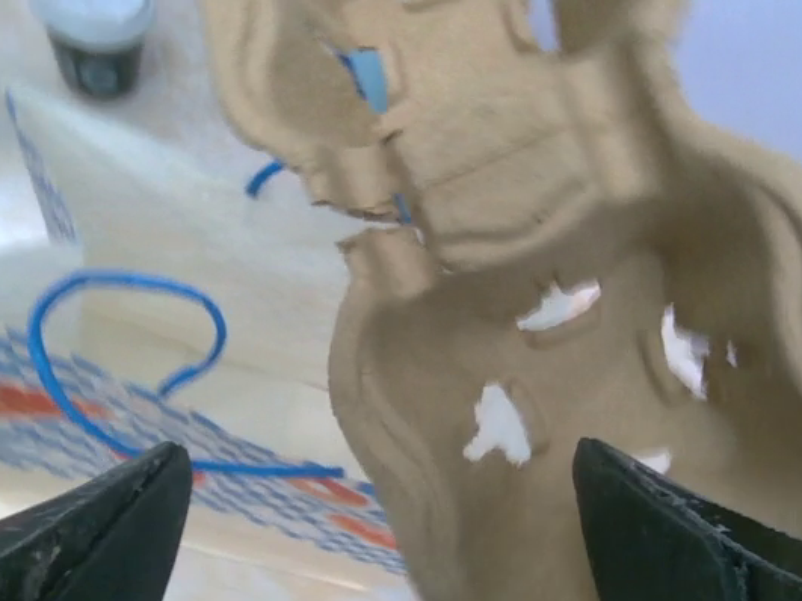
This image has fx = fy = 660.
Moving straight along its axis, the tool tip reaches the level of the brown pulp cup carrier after 2.1 centimetres.
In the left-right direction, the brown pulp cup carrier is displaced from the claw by 3.5 centimetres to the right.
